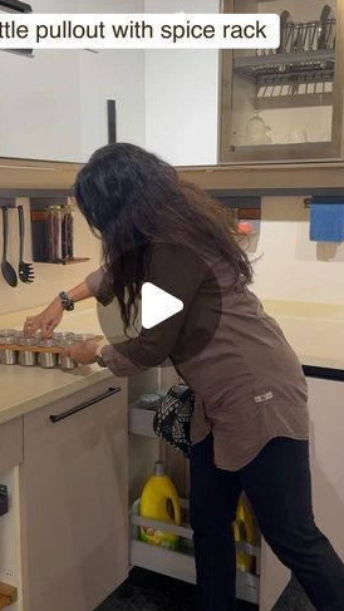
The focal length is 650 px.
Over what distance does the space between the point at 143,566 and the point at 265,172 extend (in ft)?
4.78

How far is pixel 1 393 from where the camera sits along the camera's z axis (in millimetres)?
1502

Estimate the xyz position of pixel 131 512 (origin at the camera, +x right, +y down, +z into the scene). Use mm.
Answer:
(-127, 646, 2038)

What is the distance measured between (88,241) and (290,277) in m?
0.79

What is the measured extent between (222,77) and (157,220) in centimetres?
100

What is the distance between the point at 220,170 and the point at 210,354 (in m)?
1.06

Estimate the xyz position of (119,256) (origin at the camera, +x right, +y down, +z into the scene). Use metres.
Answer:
(-0.11, -0.10, 1.38)

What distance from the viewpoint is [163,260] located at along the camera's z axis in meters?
1.34

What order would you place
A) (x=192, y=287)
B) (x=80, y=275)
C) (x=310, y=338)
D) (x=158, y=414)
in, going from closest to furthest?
(x=192, y=287)
(x=158, y=414)
(x=310, y=338)
(x=80, y=275)

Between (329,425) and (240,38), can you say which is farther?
(240,38)

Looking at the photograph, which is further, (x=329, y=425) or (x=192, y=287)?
(x=329, y=425)

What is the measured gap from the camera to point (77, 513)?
1.70 m

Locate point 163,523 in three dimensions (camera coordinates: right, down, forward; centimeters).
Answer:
(-2, 66, 198)

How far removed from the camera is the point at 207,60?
2.16 meters

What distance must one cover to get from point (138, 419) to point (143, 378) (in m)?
0.17

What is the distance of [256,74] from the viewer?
2.18 meters

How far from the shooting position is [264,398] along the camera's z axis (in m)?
1.44

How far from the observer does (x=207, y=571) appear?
1.65m

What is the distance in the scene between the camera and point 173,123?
2.23 meters

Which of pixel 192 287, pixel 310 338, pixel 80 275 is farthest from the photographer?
pixel 80 275

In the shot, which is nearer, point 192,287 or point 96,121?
point 192,287

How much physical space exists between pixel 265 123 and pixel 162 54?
1.38ft

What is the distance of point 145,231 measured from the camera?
1350 millimetres
